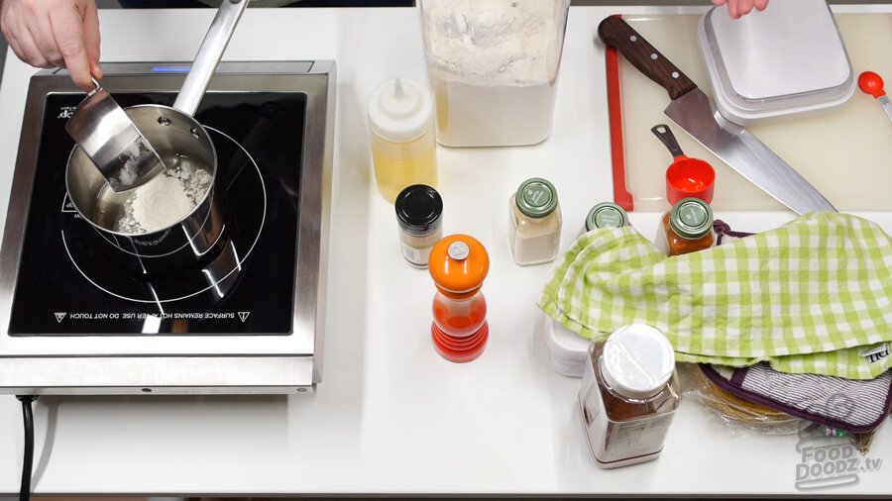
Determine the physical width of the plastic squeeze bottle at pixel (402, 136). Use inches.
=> ~2.4 in
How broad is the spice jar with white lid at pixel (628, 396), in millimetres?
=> ~88 mm
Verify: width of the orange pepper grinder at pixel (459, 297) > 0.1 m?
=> Nope
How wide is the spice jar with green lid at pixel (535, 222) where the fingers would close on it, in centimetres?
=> ~4.8 cm
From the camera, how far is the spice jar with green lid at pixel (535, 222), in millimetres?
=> ~1208 mm
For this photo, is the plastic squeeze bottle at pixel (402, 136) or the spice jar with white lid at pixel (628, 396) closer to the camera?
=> The spice jar with white lid
